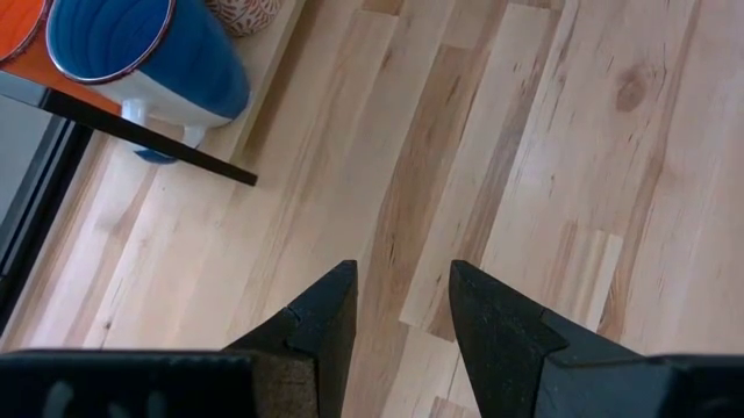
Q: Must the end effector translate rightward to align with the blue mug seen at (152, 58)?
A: no
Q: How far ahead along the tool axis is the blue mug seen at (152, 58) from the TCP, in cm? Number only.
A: 12.0
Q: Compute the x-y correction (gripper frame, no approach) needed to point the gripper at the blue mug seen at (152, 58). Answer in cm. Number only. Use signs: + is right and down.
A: (-13.0, -6.5)
